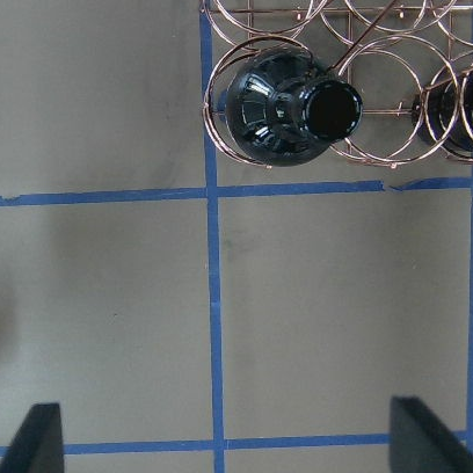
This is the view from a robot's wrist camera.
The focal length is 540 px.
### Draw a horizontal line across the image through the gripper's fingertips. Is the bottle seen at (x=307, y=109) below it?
No.

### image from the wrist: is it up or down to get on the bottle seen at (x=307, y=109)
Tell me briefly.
Up, as the camera sees it.

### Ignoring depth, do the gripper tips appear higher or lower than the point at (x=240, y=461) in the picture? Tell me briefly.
In the picture, the gripper tips appear higher than the point at (x=240, y=461).

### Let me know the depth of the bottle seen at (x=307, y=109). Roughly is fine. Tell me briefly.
The camera is 0.23 m from the bottle seen at (x=307, y=109).

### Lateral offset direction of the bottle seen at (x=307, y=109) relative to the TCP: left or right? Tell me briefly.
For the bottle seen at (x=307, y=109), it's right.

